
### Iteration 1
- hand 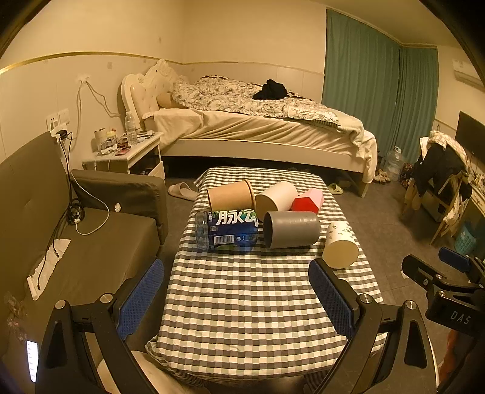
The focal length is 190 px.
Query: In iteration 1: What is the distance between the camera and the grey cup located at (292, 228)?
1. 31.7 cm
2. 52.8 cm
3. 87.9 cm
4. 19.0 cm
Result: 1.

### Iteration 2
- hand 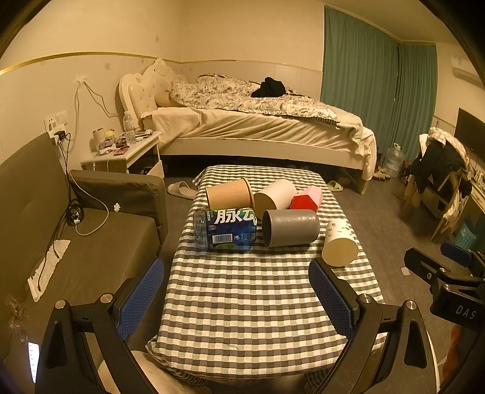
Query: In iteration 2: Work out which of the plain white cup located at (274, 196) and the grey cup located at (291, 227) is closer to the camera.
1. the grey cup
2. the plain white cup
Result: 1.

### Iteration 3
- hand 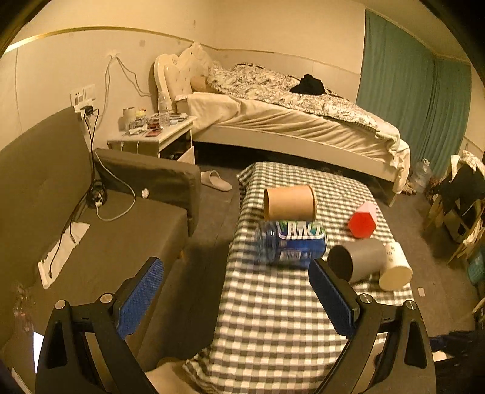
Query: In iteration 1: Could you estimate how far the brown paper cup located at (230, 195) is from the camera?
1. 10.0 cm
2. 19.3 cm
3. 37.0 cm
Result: 3.
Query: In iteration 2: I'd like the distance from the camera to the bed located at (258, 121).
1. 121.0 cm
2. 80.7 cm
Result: 1.

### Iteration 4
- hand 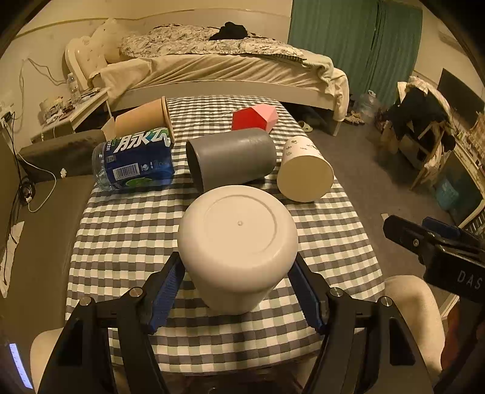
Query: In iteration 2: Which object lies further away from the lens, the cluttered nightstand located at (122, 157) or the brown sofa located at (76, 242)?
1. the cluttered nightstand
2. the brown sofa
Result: 1.
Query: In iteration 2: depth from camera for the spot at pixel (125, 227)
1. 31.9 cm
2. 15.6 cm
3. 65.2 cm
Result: 3.
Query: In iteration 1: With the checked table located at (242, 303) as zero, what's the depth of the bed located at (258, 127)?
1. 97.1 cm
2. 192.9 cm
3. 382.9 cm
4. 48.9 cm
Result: 1.
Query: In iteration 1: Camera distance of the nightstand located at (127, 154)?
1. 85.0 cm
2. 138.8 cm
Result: 1.
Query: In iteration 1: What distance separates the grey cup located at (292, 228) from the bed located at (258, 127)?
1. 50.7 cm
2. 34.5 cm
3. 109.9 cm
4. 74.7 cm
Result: 3.
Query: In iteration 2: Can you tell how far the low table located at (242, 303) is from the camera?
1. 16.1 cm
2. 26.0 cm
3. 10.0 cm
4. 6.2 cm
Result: 2.
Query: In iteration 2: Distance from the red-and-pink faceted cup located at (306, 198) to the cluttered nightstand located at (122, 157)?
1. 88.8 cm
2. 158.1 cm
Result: 1.
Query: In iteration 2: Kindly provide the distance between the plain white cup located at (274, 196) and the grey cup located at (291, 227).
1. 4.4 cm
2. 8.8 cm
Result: 2.
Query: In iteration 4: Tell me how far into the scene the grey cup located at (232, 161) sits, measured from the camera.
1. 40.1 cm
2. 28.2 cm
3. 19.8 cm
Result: 3.
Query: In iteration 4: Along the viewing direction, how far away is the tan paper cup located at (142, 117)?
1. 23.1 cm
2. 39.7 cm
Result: 1.
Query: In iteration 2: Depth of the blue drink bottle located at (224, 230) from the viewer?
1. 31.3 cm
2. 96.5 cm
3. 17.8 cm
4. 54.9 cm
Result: 1.
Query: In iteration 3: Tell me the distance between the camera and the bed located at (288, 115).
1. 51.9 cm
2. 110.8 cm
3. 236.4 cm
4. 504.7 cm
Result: 2.
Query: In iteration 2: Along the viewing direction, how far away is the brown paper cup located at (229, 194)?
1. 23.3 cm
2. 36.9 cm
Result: 2.
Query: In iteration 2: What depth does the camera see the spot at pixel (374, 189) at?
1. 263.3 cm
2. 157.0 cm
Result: 2.
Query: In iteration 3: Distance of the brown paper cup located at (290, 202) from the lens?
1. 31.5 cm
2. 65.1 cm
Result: 1.
